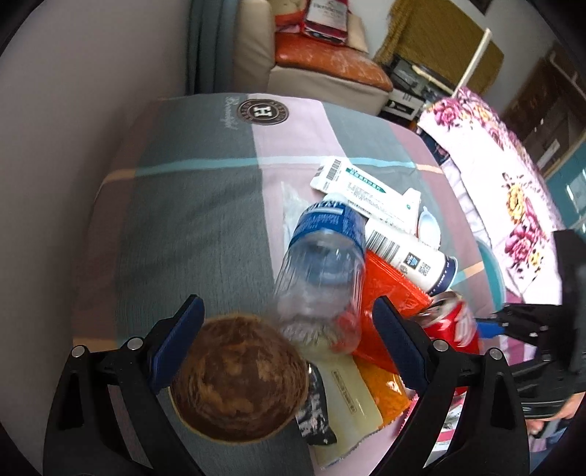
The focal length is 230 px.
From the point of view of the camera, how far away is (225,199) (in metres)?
0.234

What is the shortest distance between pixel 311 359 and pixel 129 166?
0.972 ft

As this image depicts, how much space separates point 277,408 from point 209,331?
0.083 meters

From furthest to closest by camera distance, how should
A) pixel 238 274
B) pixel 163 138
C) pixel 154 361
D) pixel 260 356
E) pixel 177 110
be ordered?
pixel 177 110 > pixel 163 138 > pixel 238 274 > pixel 260 356 > pixel 154 361

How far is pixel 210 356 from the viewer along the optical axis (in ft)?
0.532

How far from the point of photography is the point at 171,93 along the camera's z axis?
24.10 inches

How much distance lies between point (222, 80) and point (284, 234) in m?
0.906

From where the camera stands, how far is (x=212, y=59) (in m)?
0.670

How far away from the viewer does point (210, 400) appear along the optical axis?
0.452ft

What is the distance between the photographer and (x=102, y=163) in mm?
272

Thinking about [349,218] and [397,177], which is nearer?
[349,218]

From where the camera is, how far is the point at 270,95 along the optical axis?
0.346m

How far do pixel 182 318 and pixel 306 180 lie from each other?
22.4 cm

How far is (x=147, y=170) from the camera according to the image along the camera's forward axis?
0.228 m

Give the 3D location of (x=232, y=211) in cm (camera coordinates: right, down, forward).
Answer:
(-5.6, -2.8, 22.9)

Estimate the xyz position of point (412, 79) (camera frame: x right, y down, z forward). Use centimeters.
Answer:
(94.6, -119.8, 118.4)

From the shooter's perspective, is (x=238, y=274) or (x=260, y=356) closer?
(x=260, y=356)

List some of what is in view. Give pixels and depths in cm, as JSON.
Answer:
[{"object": "blue label", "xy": [331, 220], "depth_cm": 17.1}, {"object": "cloth-covered table", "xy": [190, 219], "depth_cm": 21.4}, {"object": "brown bowl", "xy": [238, 377], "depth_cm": 16.0}]
